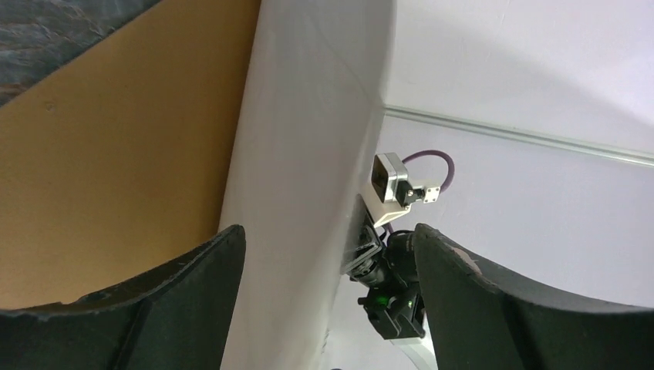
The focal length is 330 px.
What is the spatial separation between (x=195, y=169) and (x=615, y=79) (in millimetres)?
712

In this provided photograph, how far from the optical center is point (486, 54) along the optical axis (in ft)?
2.02

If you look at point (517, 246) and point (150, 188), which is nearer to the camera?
point (150, 188)

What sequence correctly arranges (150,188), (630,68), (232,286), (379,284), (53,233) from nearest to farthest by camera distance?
(232,286) < (53,233) < (150,188) < (379,284) < (630,68)

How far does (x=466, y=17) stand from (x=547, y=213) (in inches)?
25.79

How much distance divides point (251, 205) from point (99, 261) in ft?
0.44

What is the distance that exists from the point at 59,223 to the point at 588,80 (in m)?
0.79

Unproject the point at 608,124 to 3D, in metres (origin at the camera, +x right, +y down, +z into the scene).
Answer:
(0.643, -0.144, 0.769)

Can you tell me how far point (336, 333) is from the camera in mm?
1052

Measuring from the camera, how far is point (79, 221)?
0.670 ft

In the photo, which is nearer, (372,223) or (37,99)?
(37,99)

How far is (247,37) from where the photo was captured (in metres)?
0.31

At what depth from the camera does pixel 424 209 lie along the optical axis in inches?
39.97

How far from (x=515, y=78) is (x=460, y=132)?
0.34 metres

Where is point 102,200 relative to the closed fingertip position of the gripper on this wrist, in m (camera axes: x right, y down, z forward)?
(-0.148, -0.009, 0.066)

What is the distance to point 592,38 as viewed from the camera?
0.50m

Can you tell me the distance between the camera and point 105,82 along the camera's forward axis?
198mm

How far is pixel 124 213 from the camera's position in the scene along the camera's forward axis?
23.3 cm

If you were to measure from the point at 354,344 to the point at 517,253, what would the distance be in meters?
0.56

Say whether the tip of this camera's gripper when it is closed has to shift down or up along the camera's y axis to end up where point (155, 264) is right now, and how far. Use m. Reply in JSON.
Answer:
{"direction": "down", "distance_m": 0.046}

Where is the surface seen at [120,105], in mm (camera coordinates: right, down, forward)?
(-135, -51, 211)

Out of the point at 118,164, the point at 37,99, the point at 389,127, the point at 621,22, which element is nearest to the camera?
the point at 37,99

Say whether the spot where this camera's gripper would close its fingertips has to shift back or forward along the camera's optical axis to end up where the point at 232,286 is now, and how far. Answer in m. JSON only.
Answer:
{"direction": "back", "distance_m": 0.024}

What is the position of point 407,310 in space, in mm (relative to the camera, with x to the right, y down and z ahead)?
(91, 150, 402)

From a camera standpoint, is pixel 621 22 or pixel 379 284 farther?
pixel 621 22

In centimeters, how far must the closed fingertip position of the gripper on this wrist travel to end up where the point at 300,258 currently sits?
17.9

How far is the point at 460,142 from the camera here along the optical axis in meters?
1.01
